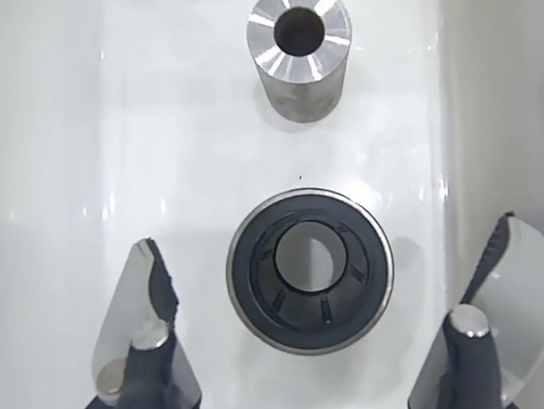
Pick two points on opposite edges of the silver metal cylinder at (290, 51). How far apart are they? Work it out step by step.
True size ≈ 3.5 cm
Opposite edges: (250, 51), (348, 51)
Size in pixels = 348 - 250 = 98 px
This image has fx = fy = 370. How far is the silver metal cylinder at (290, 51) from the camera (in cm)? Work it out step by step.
Depth = focal length × true size / size in pixels = 370 × 3.5 / 98 = 13.2 cm
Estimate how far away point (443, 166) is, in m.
0.182
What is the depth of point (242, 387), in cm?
18.2
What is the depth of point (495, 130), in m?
0.143
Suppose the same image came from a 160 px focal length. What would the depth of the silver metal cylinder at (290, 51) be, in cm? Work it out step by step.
Depth = focal length × true size / size in pixels = 160 × 3.5 / 98 = 5.7 cm
